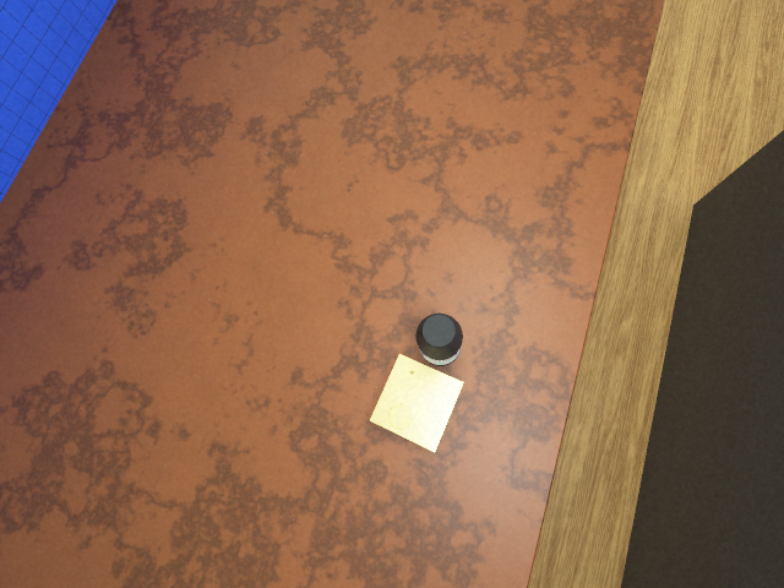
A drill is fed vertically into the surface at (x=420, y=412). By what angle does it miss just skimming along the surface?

About 90 deg

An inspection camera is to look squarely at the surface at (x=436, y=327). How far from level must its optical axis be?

About 90 deg

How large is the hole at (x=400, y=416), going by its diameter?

About 3 cm

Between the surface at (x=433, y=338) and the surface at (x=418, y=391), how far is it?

About 10 cm

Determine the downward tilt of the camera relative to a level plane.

About 73 deg

